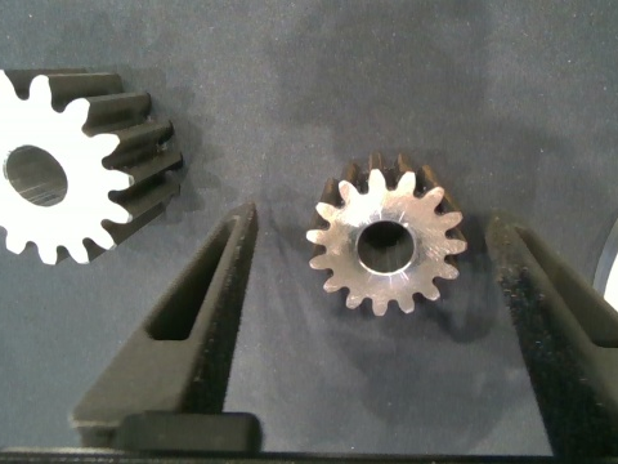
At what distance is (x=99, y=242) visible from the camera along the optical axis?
11.6 centimetres

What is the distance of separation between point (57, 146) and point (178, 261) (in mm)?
56

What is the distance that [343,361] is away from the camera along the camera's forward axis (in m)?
0.157

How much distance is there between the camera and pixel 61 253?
12.1 cm

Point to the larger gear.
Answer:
(54,161)

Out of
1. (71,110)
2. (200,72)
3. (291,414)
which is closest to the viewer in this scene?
(71,110)

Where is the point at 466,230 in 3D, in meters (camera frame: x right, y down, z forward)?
(0.051, -0.001, 0.131)

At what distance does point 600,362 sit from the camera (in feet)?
0.229

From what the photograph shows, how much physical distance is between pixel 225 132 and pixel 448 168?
0.069 meters

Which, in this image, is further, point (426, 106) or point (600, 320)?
point (426, 106)

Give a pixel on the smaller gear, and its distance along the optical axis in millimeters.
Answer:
(386, 249), 133 millimeters

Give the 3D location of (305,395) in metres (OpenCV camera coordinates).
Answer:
(-0.001, 0.065, 0.166)

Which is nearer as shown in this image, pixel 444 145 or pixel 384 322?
pixel 444 145

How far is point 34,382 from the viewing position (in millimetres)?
182

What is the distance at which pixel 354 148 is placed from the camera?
12.7 centimetres

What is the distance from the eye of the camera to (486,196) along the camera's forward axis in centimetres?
12.7

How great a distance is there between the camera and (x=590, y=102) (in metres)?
0.113

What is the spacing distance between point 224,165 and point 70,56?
2.17 inches
